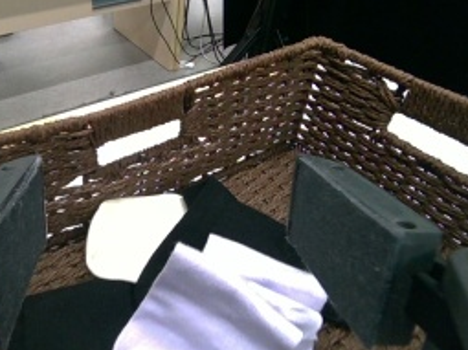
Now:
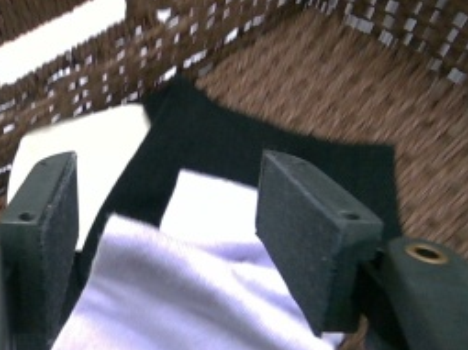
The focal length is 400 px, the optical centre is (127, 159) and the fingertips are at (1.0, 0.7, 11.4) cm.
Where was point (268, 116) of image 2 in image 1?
[265, 214]
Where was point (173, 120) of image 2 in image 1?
[206, 203]
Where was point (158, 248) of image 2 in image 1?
[205, 269]
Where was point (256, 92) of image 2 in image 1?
[256, 198]
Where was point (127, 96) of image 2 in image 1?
[168, 188]
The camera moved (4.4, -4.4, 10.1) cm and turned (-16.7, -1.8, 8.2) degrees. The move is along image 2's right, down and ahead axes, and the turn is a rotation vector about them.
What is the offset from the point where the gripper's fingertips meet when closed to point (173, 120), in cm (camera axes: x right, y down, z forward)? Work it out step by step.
Same point in image 1: (206, 203)
Lens distortion: small
With the camera's turn undone = (206, 203) rotated by (16.7, 1.8, -8.2) degrees = (218, 73)
Parallax in y = 73 - 120 = -47 px
Pixels from centre = 73 - 159 = -86 px
Depth = (focal length * move down - pixels from centre * move ahead) / parallax = (400 * (-4.4) - (-86) * 10.1) / (-47) = (-1760 - (-868.6)) / (-47) = -891.4 / (-47) = 19.0 cm
Right of the camera = (x - centre x) * depth / focal length = (173 - 127) * 19.0 / 400 = 2.2 cm
Down from the camera = (y - centre y) * depth / focal length = (120 - 159) * 19.0 / 400 = -1.9 cm
Offset = (right, down, depth) - fingertips = (2.2, -1.9, 19.0) - (1.0, 0.7, 11.4) = (1.2, -2.6, 7.6) cm
Would closing now pinch that exact spot? no
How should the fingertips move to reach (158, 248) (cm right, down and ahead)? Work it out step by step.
Same point in image 1: (205, 269)
Lens distortion: small
With the camera's turn undone = (205, 269) rotated by (16.7, 1.8, -8.2) degrees = (222, 138)
Parallax in y = 138 - 248 = -110 px
Pixels from centre = 138 - 159 = -21 px
Depth = (focal length * move down - pixels from centre * move ahead) / parallax = (400 * (-4.4) - (-21) * 10.1) / (-110) = (-1760 - (-212.1)) / (-110) = -1547.9 / (-110) = 14.1 cm
Right of the camera = (x - centre x) * depth / focal length = (158 - 127) * 14.1 / 400 = 1.1 cm
Down from the camera = (y - centre y) * depth / focal length = (248 - 159) * 14.1 / 400 = 3.1 cm
Offset = (right, down, depth) - fingertips = (1.1, 3.1, 14.1) - (1.0, 0.7, 11.4) = (0.1, 2.4, 2.7) cm
Would closing now pinch that exact spot? no
